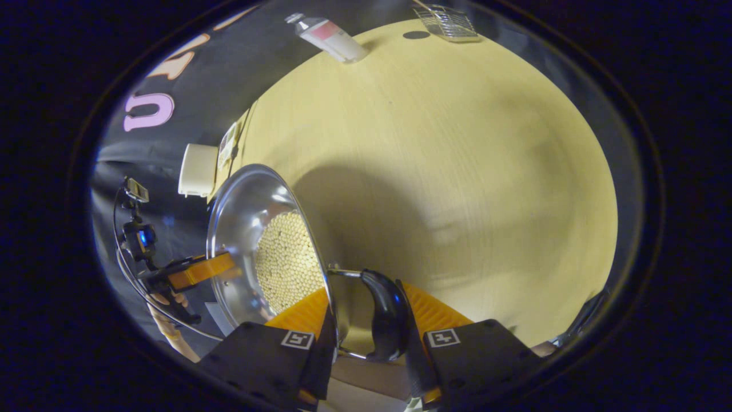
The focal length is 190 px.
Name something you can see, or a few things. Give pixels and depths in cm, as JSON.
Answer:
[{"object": "pot", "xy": [246, 206], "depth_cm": 22.5}]

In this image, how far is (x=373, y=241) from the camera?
0.21 metres

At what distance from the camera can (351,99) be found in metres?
0.24

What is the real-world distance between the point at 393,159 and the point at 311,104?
0.727ft

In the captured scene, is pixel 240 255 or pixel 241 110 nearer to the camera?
pixel 240 255

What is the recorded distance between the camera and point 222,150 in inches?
19.00

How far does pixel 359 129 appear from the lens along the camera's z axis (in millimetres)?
227

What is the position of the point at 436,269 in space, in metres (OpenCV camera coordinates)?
(0.075, 0.072, 0.179)

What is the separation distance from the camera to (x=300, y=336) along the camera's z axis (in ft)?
0.20

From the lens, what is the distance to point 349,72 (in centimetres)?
24.1

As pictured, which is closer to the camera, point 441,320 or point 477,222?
point 441,320

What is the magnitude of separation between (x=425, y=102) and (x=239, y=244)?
365mm

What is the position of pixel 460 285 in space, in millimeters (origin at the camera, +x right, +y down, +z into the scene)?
(101, 92, 164)

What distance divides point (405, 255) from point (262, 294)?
251 millimetres

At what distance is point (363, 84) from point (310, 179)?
19.4cm

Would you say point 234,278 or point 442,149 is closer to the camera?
point 442,149

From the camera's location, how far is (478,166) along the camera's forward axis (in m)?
0.16

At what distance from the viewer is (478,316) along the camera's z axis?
0.486ft
